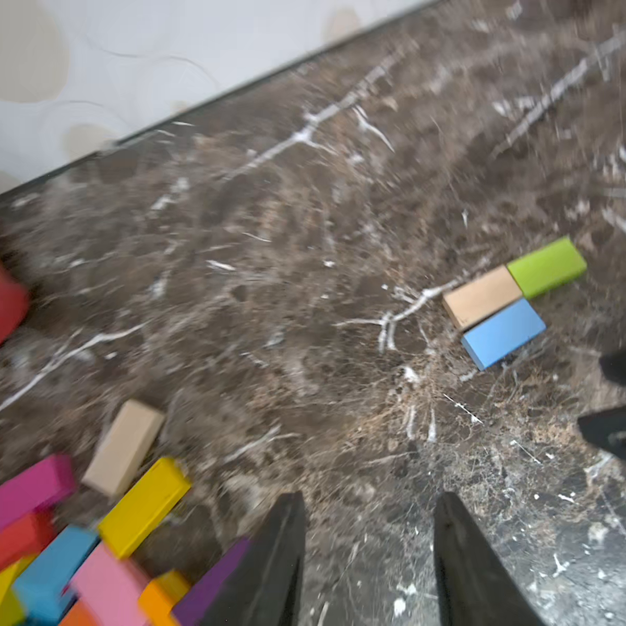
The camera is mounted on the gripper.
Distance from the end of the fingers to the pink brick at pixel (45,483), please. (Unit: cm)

30.3 centimeters.

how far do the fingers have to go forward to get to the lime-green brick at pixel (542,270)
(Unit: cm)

21.6 centimeters.

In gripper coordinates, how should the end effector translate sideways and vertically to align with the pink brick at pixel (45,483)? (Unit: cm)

24.2 centimeters left, 13.9 centimeters down.

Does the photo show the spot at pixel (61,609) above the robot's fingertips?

No.

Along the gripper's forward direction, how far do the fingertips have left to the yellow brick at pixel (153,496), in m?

0.110 meters.

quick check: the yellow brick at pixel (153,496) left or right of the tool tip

Left.

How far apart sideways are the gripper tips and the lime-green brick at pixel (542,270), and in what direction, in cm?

15.0 centimeters right.

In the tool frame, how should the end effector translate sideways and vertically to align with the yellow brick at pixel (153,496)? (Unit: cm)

15.6 centimeters left, 14.1 centimeters down.

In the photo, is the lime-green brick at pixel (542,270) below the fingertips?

No.

